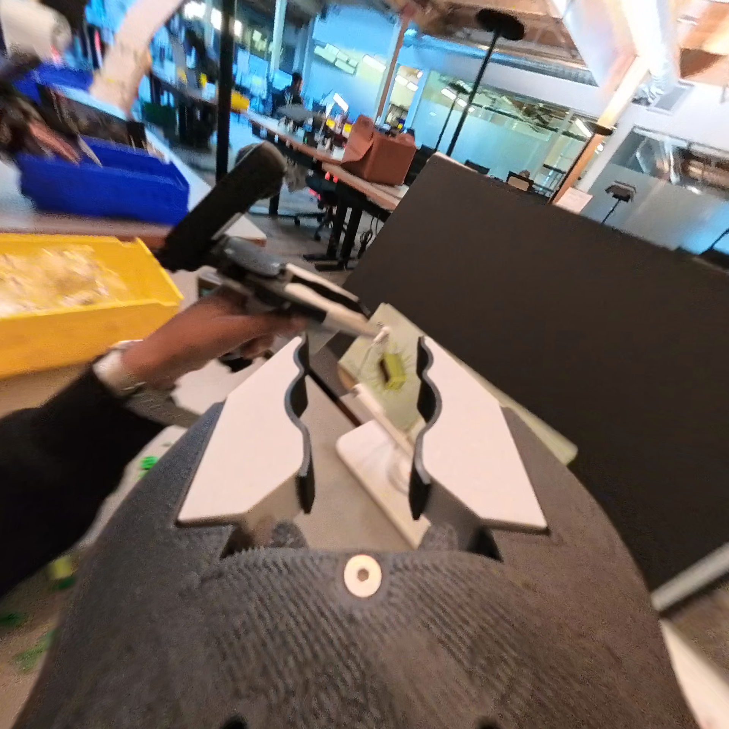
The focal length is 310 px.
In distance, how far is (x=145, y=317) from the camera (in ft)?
1.569

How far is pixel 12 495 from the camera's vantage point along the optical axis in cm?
21.7

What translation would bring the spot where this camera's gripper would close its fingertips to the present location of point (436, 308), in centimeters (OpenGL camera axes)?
(8.5, 5.2, -21.2)

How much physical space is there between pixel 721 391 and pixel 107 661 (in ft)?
1.172

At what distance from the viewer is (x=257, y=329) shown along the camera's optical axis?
0.261 meters

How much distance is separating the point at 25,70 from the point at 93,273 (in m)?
0.577

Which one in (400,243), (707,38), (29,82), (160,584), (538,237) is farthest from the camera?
(707,38)

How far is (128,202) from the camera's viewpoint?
0.678 m

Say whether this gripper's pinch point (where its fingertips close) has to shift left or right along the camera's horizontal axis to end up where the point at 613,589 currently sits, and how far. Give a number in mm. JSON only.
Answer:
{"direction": "right", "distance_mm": 42}

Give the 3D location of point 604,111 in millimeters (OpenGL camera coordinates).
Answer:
(3495, 3689, -4459)

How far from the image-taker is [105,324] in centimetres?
44.9

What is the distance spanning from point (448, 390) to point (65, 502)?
312mm

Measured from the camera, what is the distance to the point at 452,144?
286.1cm

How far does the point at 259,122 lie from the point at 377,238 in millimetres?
2836

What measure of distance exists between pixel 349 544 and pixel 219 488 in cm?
38.0

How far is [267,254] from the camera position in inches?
11.37

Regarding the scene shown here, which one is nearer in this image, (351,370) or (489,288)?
(489,288)

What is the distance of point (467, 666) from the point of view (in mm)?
41

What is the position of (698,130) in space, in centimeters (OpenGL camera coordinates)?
(489.9, 343.6, -448.2)

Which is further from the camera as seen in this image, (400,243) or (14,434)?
(400,243)

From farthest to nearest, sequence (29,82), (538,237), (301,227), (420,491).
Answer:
1. (301,227)
2. (29,82)
3. (538,237)
4. (420,491)

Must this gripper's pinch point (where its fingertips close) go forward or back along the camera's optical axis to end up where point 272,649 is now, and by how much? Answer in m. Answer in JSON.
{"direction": "back", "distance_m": 0.110}

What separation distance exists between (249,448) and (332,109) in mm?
5806

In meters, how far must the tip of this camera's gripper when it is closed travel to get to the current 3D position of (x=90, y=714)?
0.133

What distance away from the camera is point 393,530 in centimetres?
42.1

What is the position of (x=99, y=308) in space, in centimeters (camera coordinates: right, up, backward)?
(-36.8, 7.8, -42.5)
